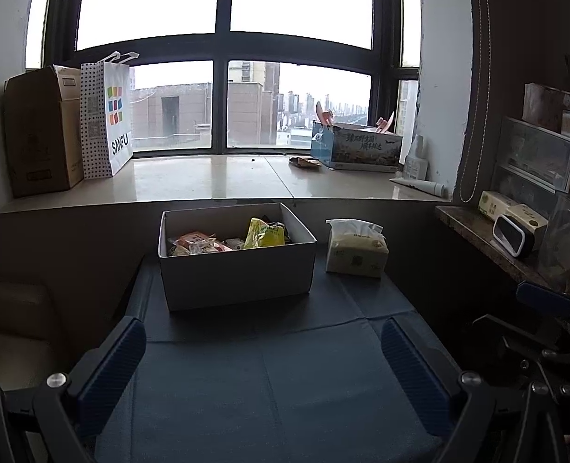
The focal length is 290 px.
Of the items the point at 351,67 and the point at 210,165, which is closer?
the point at 210,165

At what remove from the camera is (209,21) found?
0.917 metres

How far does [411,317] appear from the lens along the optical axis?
0.530m

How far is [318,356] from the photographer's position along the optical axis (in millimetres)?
437

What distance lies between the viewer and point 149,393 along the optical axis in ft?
1.088

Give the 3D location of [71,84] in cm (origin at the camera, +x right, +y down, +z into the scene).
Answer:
(-65.5, -46.7, 61.6)

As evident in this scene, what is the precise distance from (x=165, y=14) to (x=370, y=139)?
0.993m

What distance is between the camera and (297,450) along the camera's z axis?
0.284 metres

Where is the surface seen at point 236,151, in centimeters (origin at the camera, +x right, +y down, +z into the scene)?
(-20.3, -34.3, 117.8)

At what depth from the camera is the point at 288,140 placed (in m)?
1.242

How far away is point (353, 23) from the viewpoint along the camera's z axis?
1019mm

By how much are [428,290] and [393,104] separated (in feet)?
2.717

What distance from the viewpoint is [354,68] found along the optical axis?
1.108 meters

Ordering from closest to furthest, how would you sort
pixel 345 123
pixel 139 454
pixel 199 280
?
1. pixel 139 454
2. pixel 199 280
3. pixel 345 123

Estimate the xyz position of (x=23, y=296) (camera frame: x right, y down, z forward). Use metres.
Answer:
(-0.782, 0.195, 0.575)

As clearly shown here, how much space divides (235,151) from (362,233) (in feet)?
2.419

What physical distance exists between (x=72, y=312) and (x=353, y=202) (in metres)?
0.930

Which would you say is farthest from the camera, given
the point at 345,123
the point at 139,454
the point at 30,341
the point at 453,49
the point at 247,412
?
the point at 345,123

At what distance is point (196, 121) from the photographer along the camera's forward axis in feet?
3.642

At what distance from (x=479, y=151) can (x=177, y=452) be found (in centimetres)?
105.9

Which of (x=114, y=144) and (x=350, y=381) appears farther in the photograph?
(x=114, y=144)

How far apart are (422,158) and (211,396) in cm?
99.7
